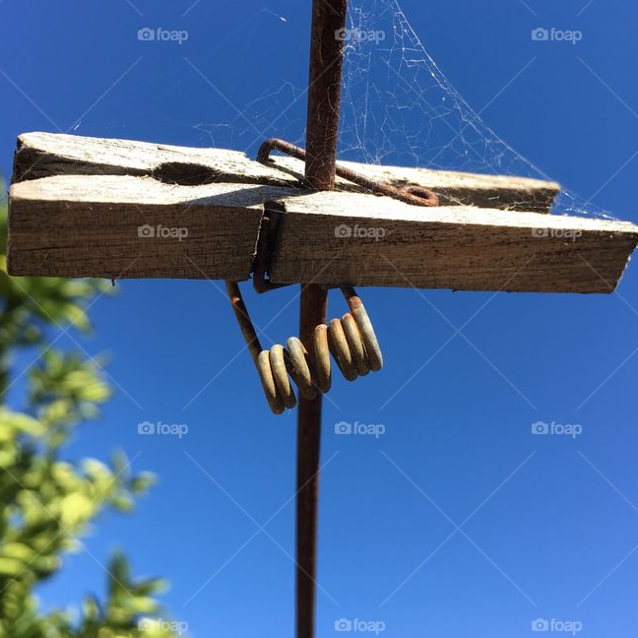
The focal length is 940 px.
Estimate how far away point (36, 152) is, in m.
0.11
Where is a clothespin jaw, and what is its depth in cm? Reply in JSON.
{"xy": [312, 226], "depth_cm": 10.9}
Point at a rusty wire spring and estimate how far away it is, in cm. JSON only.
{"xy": [315, 361], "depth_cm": 11.0}
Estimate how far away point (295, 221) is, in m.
0.11
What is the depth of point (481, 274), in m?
0.12
